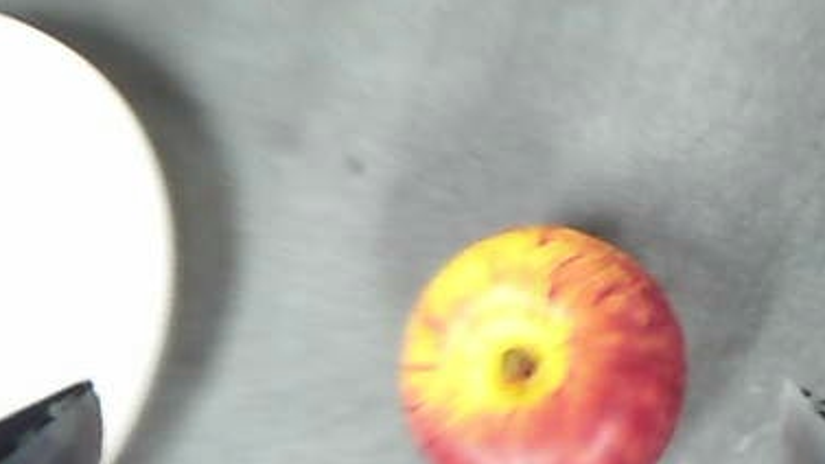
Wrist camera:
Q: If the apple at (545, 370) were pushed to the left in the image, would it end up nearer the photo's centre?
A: yes
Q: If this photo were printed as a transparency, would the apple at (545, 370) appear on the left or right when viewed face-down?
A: left
